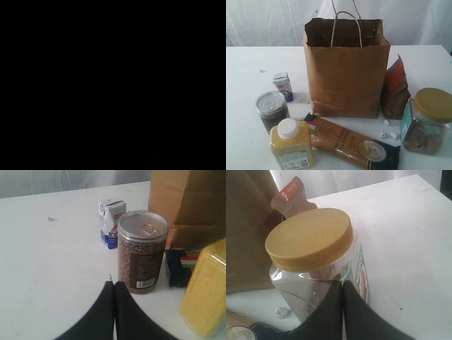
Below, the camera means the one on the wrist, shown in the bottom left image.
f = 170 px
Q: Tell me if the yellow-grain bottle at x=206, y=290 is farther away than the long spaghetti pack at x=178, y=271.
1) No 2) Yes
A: 1
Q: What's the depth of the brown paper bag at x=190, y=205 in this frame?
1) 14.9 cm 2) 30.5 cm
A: 2
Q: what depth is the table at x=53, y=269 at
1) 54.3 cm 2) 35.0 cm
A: 2
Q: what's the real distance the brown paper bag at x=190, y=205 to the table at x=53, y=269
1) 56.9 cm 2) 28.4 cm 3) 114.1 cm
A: 2
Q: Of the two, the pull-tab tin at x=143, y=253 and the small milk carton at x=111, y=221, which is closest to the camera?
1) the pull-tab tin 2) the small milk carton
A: 1
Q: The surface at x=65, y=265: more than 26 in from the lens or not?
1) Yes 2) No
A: 2
